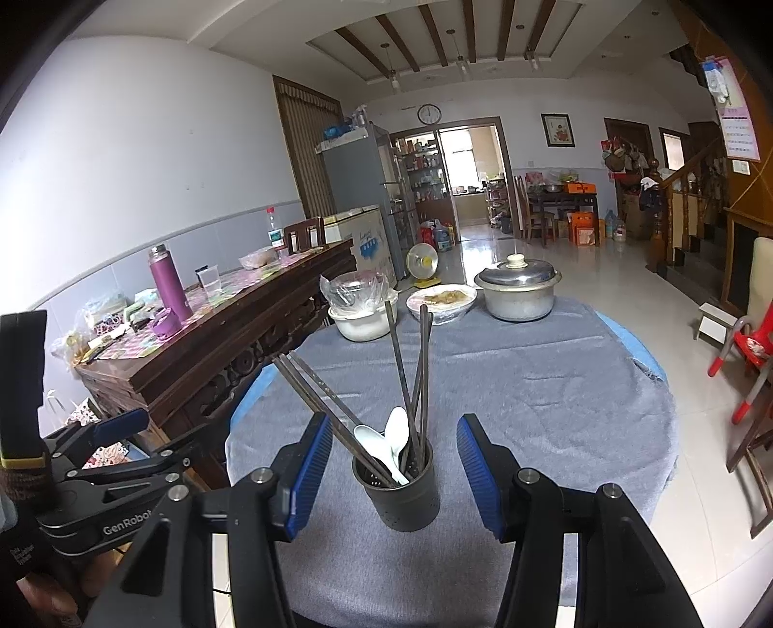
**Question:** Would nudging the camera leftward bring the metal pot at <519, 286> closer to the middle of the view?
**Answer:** No

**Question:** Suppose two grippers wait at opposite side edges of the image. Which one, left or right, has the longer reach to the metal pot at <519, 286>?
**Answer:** Left

